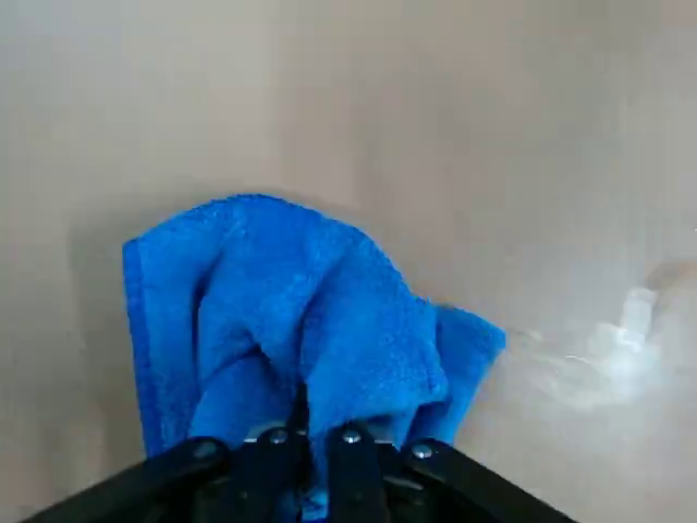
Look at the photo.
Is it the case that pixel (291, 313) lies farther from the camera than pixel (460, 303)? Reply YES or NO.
NO
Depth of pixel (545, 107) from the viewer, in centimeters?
18.8 cm
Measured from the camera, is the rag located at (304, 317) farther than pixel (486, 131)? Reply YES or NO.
NO
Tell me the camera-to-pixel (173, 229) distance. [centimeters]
14.9 cm
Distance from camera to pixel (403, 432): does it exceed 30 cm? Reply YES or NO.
NO
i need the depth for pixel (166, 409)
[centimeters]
14.8 cm
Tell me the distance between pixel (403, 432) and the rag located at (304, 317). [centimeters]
4.9 cm
